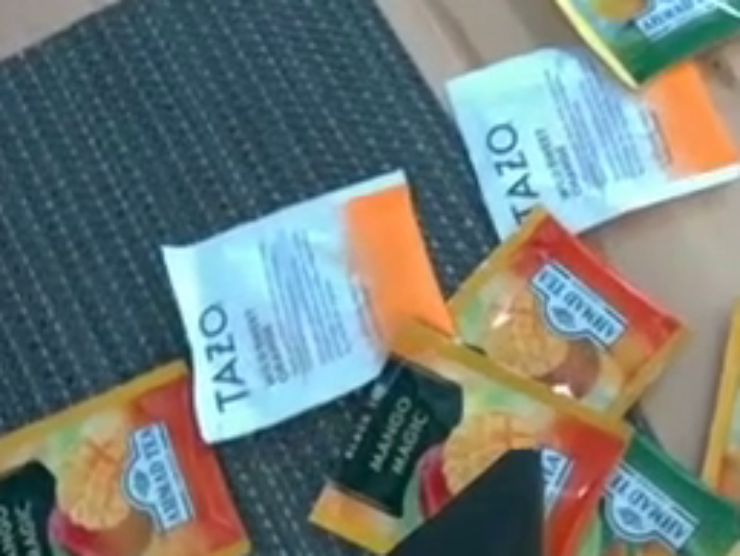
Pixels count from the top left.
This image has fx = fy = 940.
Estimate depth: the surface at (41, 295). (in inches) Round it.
The surface at (41, 295) sits about 13 inches away.
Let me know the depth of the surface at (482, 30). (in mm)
It's about 324 millimeters away.
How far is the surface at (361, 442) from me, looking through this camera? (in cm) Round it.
Somewhere near 28 centimeters.
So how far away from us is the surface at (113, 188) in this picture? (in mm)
The surface at (113, 188) sits about 331 millimeters away.
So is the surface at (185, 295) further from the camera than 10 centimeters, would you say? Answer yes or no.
Yes.
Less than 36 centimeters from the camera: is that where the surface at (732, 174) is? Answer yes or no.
Yes.
